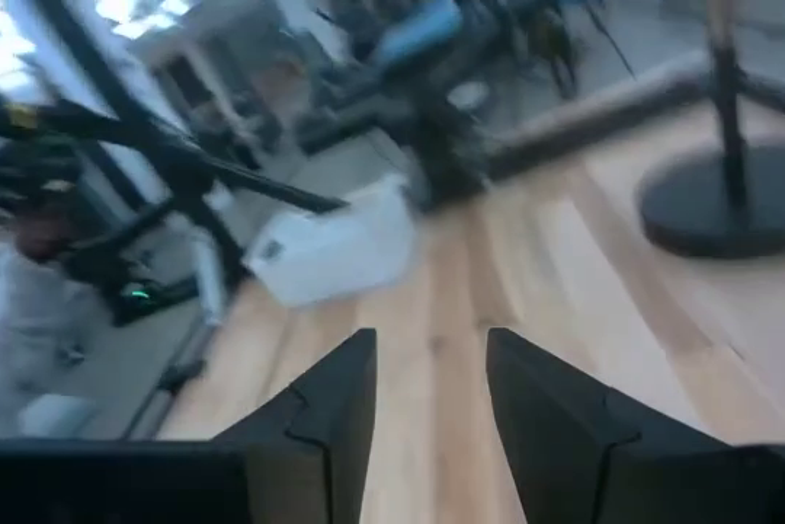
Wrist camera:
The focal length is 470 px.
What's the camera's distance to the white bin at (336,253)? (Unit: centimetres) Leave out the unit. 54.6
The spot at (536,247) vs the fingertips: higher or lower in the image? higher
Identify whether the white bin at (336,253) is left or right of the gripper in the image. left
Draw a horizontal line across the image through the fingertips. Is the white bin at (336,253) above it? yes
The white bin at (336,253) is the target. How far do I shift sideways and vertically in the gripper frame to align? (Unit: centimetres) left by 7.3, then down by 12.4
